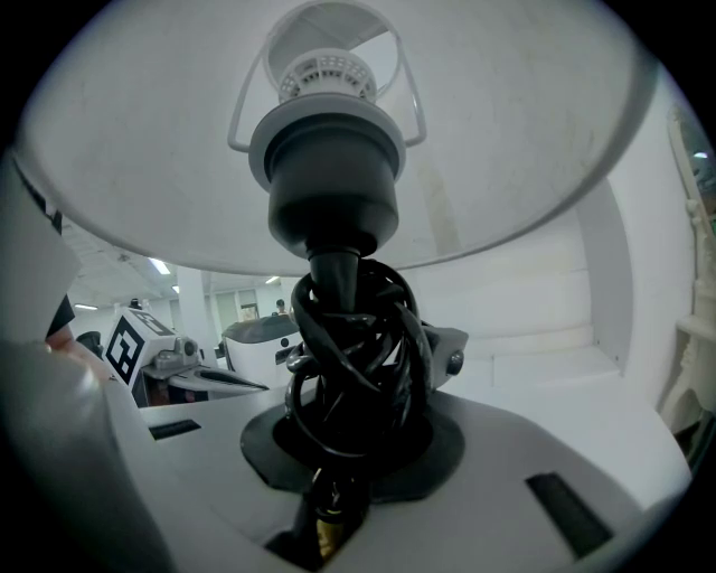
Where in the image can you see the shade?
(515, 133)

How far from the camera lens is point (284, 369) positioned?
2.836 ft

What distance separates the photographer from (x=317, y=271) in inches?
3.17

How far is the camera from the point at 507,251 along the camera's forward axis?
1.571ft

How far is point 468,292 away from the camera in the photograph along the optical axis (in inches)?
23.05

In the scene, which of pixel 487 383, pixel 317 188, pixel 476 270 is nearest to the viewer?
pixel 317 188

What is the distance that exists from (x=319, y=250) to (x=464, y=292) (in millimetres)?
670

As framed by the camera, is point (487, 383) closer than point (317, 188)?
No

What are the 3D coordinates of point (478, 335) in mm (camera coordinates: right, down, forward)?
(463, 195, 564)

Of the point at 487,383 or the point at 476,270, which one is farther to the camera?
the point at 476,270

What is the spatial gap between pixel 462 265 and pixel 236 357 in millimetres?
1230

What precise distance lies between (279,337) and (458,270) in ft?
3.15

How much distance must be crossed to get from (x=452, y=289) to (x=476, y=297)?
0.10m

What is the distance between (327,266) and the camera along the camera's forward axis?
80mm

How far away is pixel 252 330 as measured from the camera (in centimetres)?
84.3

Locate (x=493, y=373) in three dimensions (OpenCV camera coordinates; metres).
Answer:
(0.430, 0.282, 0.419)

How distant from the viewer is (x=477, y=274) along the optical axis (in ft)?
1.83

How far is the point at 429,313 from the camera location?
0.70 m
